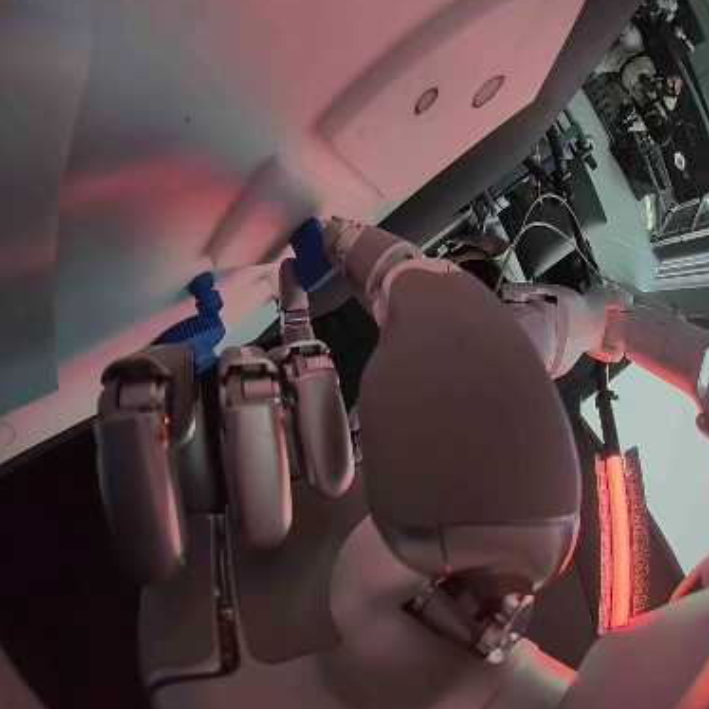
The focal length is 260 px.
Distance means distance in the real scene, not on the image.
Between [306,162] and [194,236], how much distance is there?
0.171 feet

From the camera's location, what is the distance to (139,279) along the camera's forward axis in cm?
8.1

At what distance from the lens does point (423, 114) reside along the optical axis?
0.307 feet

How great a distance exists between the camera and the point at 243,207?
8.9cm

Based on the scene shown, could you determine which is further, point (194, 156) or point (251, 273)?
point (251, 273)

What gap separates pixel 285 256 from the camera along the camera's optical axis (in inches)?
5.74

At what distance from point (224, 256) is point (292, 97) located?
64mm

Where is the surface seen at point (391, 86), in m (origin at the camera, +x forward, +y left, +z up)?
(0.069, -0.013, 0.075)

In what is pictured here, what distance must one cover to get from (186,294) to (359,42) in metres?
0.125

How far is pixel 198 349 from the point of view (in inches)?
5.98

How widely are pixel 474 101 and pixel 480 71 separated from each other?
2.7 centimetres

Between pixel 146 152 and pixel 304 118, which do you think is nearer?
pixel 146 152

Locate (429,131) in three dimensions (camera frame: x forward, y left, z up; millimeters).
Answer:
(112, -41, 95)

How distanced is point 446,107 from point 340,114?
62 mm

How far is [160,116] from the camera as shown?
39mm

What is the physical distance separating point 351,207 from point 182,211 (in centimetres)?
10.4

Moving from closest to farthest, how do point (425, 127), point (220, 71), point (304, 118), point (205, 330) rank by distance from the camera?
point (220, 71)
point (304, 118)
point (425, 127)
point (205, 330)

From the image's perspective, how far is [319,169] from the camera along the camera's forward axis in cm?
10.0

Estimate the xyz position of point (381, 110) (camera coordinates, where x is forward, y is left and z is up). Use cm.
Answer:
(7.8, -1.0, 7.3)

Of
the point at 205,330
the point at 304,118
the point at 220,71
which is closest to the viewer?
the point at 220,71

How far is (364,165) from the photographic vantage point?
10.9 centimetres

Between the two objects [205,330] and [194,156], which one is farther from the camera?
[205,330]

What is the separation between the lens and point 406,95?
76mm
